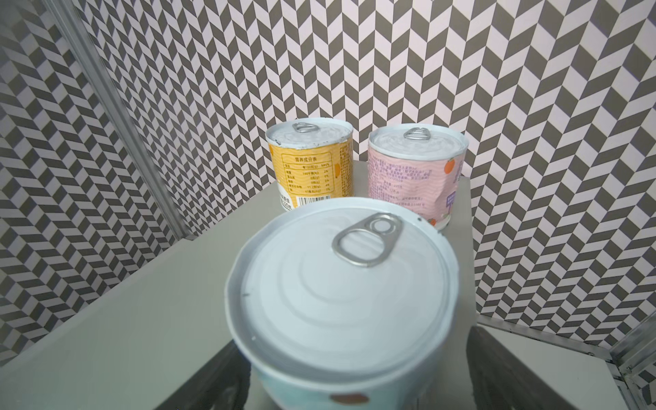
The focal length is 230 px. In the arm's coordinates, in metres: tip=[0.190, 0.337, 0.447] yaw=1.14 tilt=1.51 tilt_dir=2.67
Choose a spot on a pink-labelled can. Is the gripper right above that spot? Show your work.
Pink-labelled can: at (415, 152)
Spot straight below the gripper: (344, 344)
Offset right in the image ≈ 0.021 m
Offset up in the image ≈ 0.100 m
Image right, in the arm's axes = (cos(yaw), sin(yaw)) = (cos(1.14), sin(1.14)) = (0.418, 0.909)
Image up, in the arm's axes = (-sin(yaw), cos(yaw)) = (-0.909, 0.418)
Move = offset right × image right + offset up × image up = 0.021 × (0.418, 0.909) + 0.100 × (-0.909, 0.418) = (-0.082, 0.061) m
Goal = tip + move = (0.190, 0.337) + (-0.082, 0.061) = (0.108, 0.398) m
Length of the move = √((-0.082)² + 0.061²) = 0.102 m
Lined up (within 0.02 m)? 0.102 ≥ 0.02, so no
